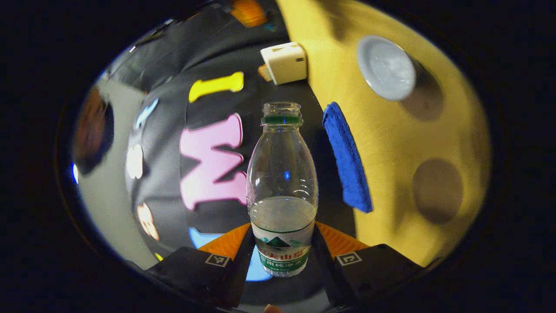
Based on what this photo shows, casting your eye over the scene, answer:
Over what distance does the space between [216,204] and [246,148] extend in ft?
0.745

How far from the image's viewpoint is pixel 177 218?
40.2cm

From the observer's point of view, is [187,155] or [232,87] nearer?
[187,155]

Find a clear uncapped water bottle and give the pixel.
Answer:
[282,174]

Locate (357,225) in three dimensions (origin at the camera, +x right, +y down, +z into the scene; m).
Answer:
(0.253, 0.242, 0.344)

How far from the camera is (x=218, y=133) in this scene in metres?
0.448

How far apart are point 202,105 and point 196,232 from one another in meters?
0.577

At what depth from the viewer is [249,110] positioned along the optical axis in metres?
0.473

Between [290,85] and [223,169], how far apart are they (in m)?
0.461

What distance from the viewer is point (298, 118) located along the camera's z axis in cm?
10.2

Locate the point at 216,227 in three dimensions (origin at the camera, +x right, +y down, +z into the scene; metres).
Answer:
(-0.202, 0.255, 0.372)

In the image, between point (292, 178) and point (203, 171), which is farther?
point (203, 171)

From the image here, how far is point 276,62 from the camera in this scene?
0.378 m

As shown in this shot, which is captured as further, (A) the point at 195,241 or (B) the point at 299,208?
(A) the point at 195,241

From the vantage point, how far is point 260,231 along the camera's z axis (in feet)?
0.330

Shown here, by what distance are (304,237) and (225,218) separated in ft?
1.177

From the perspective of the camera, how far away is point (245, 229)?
0.397ft

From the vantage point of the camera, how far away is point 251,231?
0.120 meters
